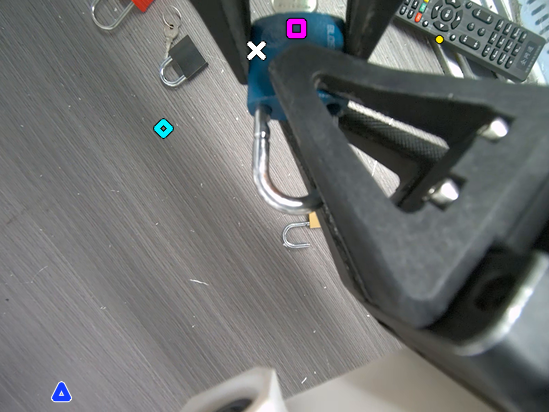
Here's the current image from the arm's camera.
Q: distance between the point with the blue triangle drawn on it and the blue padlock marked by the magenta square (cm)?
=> 47.5 cm
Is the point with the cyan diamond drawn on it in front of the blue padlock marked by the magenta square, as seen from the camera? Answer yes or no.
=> No
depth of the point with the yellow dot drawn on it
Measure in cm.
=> 22.9 cm
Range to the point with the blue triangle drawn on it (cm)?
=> 33.5 cm
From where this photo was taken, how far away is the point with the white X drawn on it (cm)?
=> 8.3 cm
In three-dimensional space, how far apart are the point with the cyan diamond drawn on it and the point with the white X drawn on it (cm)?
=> 23.1 cm
